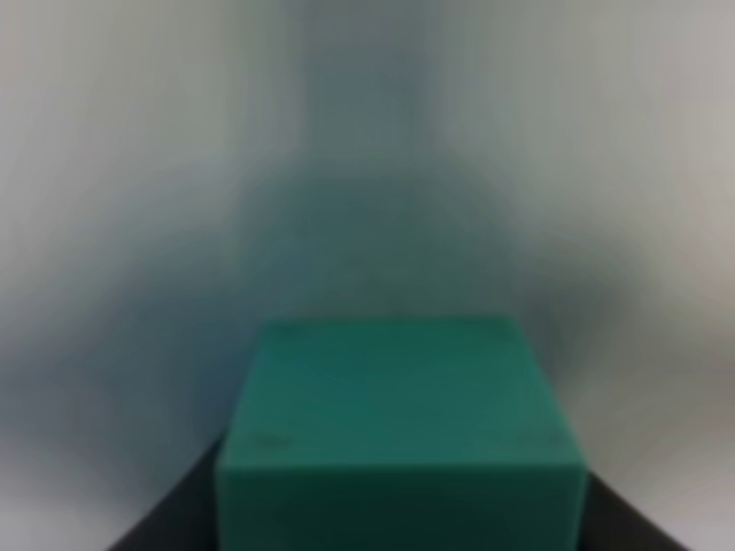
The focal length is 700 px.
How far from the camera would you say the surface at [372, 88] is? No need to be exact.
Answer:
10 centimetres
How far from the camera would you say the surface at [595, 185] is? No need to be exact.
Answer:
10 centimetres
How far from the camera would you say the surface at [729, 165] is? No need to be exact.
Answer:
10 centimetres
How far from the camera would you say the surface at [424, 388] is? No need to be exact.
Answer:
9 centimetres
